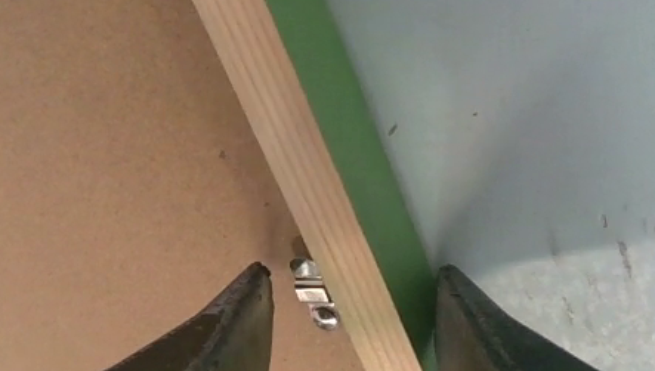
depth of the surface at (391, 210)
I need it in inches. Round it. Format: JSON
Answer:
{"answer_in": 5}
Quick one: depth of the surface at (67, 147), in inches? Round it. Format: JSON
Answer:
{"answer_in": 7}
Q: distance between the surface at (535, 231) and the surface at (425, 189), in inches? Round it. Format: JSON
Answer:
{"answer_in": 1}
